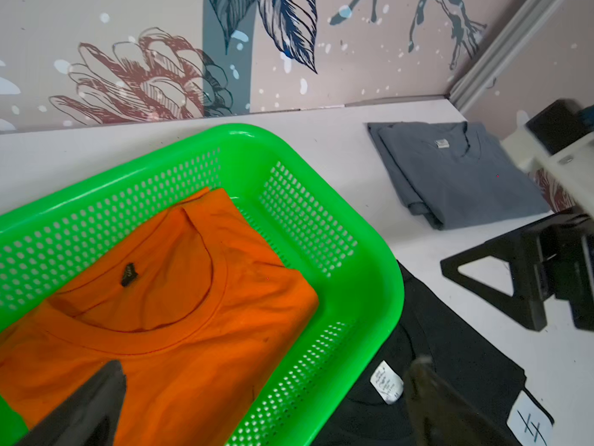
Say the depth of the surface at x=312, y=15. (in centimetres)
Approximately 46.8 cm

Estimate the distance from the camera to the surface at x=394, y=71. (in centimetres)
Approximately 65.8 cm

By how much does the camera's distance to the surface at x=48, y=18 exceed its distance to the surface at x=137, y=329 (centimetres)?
Approximately 4.2 cm

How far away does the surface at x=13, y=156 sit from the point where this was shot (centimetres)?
Approximately 32.4 cm

